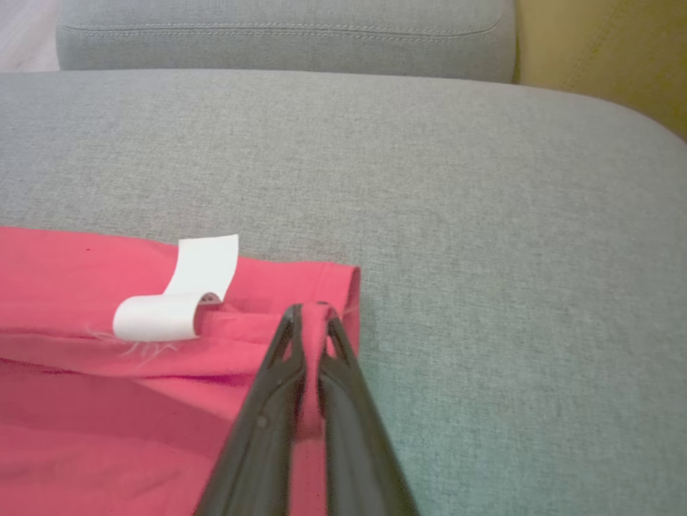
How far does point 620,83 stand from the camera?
36.2cm

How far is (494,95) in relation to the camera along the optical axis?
0.289m

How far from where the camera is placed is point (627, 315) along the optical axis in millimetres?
191

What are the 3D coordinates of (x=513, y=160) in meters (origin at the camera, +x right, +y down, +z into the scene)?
(0.108, -0.061, 0.241)

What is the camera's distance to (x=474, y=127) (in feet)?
0.845

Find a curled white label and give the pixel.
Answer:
(176, 302)

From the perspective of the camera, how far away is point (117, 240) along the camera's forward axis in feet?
0.575

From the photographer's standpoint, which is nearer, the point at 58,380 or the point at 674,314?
the point at 58,380

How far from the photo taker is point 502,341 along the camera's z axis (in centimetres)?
17.5

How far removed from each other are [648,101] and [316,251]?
0.383 m

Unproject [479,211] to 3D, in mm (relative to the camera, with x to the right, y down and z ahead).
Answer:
(78, -26, 214)

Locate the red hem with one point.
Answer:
[315, 319]

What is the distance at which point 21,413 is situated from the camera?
0.136m

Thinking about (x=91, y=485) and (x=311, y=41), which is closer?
(x=91, y=485)

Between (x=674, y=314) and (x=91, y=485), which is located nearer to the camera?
(x=91, y=485)

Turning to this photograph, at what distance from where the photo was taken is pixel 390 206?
21.1cm

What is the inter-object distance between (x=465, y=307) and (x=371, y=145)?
120 mm

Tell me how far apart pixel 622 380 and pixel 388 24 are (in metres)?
0.368
